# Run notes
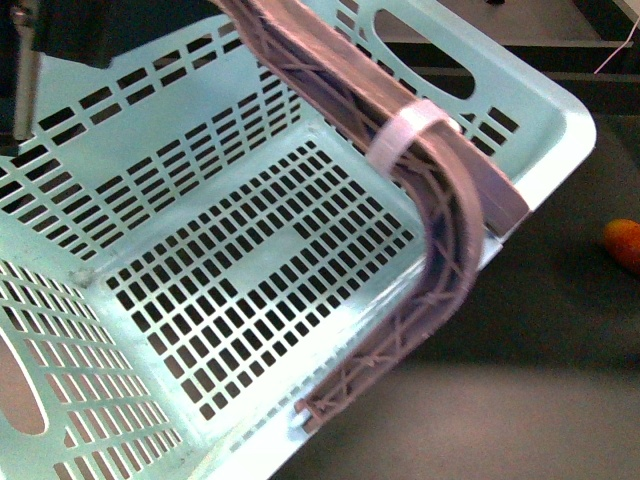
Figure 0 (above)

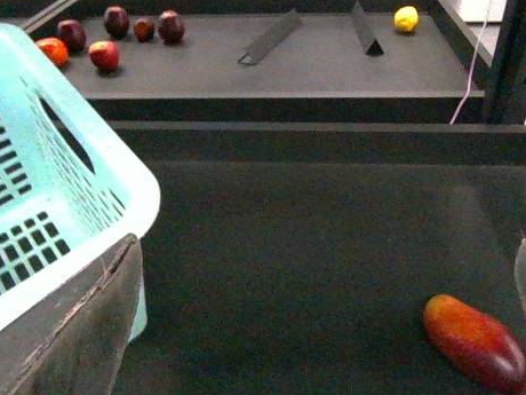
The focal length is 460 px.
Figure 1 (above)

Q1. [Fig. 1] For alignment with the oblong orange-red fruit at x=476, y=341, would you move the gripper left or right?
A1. Right.

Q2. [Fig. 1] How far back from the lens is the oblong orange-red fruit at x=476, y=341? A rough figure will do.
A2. I'd estimate 0.47 m.

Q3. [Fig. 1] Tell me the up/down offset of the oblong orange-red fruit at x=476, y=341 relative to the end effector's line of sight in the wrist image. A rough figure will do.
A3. Move 0.34 m down.

